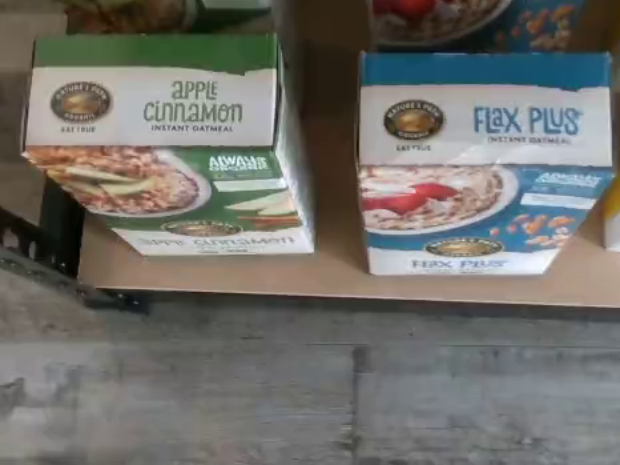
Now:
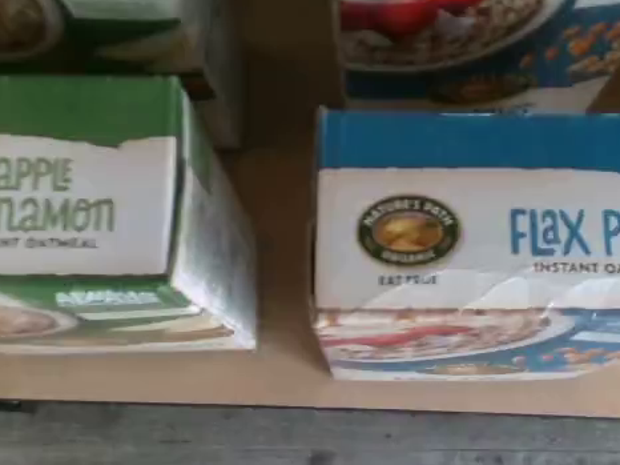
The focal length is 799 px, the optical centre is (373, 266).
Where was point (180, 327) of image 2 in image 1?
[269, 208]
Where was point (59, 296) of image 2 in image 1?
[211, 160]
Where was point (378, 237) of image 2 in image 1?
[396, 124]
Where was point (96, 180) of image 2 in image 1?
[231, 93]
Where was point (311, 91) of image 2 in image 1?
[354, 71]
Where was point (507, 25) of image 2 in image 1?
[482, 10]
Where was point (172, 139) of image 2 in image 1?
[274, 70]
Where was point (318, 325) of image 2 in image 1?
[361, 177]
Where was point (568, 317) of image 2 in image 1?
[510, 172]
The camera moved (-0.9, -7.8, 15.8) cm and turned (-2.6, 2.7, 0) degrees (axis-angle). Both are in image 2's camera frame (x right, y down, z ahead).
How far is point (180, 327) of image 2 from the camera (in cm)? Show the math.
Same point in image 1: (269, 208)
Lens distortion: small
Without the rotation = (269, 208) rotated by (2.6, -2.7, 0) degrees = (230, 171)
Shift in y = 171 - 327 = -156 px
Pixels from centre = 171 - 266 = -95 px
Depth = (focal length * move down - pixels from centre * move ahead) / shift = (799 * (-7.8) - (-95) * 15.8) / (-156) = (-6232.2 - (-1501)) / (-156) = -4731.2 / (-156) = 30.3 cm
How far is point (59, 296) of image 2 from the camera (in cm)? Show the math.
Same point in image 1: (211, 160)
Lens distortion: small
Without the rotation = (211, 160) rotated by (2.6, -2.7, 0) degrees = (170, 121)
Shift in y = 121 - 296 = -175 px
Pixels from centre = 121 - 266 = -145 px
Depth = (focal length * move down - pixels from centre * move ahead) / shift = (799 * (-7.8) - (-145) * 15.8) / (-175) = (-6232.2 - (-2291)) / (-175) = -3941.2 / (-175) = 22.5 cm
